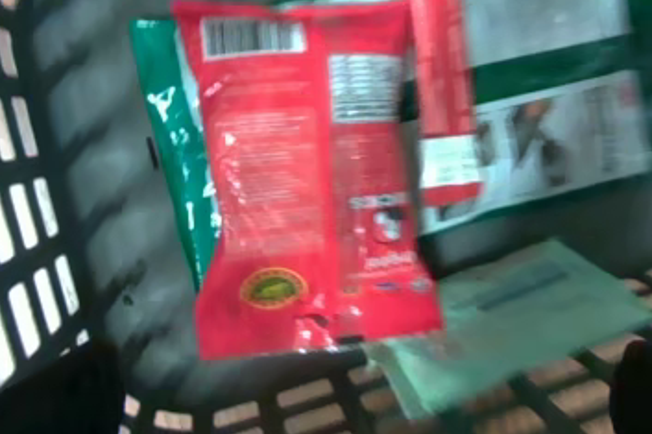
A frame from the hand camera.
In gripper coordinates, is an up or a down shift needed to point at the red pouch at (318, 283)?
down
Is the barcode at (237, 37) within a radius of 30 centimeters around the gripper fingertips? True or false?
true
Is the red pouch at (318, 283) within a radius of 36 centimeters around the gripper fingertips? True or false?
true
